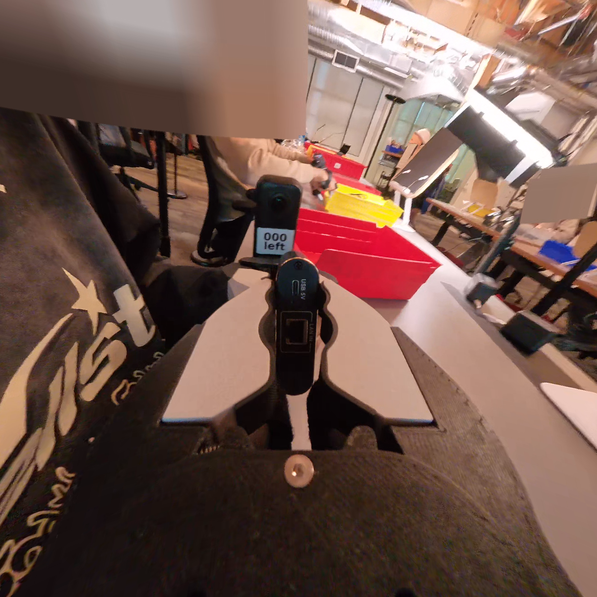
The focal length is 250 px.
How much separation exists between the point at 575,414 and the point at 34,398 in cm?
66.9

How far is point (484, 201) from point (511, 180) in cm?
230.5

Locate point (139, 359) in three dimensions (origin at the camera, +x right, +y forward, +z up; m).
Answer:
(-0.170, 0.268, -0.065)

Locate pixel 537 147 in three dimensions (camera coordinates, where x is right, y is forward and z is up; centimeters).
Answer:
(59.7, 62.6, 37.8)

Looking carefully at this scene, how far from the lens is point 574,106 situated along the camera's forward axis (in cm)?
400.6

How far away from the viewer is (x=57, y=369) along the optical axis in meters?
0.177

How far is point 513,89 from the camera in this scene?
13.338 ft

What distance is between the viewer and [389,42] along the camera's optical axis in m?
4.824

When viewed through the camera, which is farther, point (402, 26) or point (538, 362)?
point (402, 26)

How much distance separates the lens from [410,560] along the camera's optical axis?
40 millimetres

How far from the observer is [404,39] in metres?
4.758

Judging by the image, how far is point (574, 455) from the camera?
13.31 inches

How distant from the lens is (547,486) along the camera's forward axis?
287 millimetres

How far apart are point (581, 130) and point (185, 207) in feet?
20.816

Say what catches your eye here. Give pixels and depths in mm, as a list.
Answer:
- switch (295, 336): 132 mm

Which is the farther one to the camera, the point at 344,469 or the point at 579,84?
the point at 579,84

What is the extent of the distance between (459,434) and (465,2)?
594.8 cm

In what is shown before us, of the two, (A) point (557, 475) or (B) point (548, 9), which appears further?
(B) point (548, 9)
